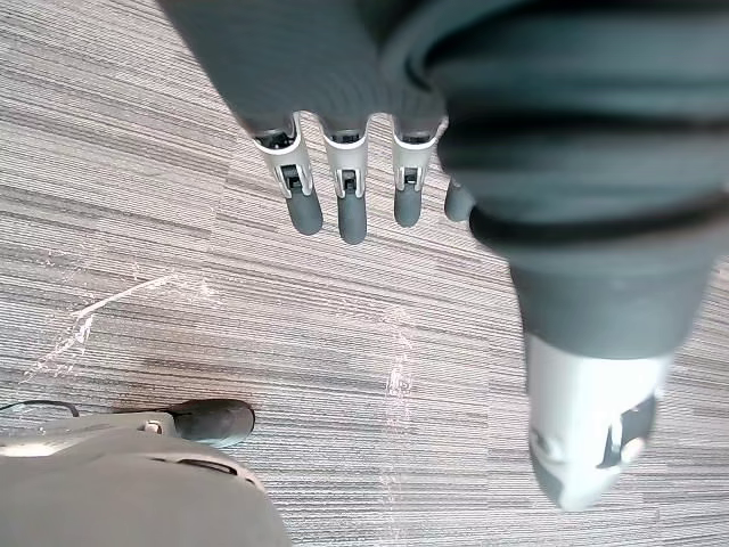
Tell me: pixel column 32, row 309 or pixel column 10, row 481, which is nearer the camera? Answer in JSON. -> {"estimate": "pixel column 10, row 481"}
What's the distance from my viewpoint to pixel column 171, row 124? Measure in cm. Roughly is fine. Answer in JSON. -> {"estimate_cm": 56}
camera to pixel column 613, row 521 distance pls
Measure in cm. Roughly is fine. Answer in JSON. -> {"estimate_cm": 72}
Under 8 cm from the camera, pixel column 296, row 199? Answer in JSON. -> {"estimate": false}
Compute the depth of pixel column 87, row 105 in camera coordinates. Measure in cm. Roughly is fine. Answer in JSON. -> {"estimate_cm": 53}
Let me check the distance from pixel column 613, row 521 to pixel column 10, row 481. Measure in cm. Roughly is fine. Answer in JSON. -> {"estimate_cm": 97}
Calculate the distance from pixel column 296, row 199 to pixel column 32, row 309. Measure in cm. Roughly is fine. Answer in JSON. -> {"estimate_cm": 53}
